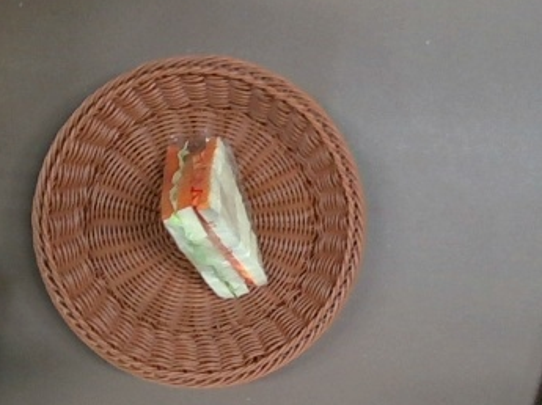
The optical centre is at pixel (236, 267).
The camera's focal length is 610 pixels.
Operator: What would the coordinates of the sandwich be in the camera's reference frame (x right, y up, z forward), in mm?
Robot: -23, 37, 472
